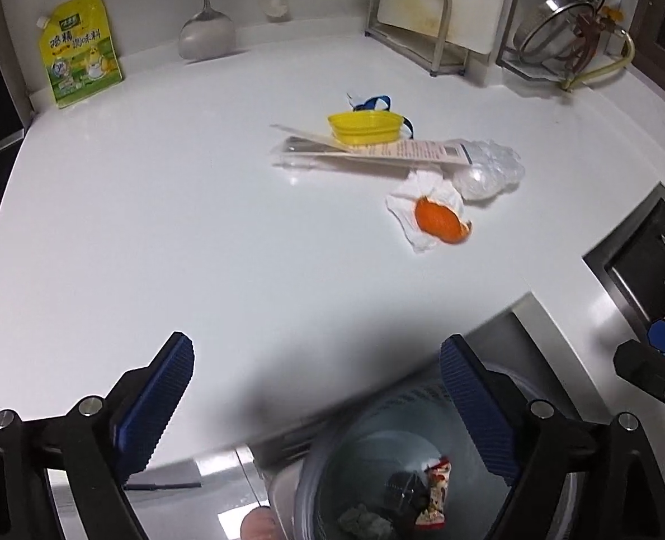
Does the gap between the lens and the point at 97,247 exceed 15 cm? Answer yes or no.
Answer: yes
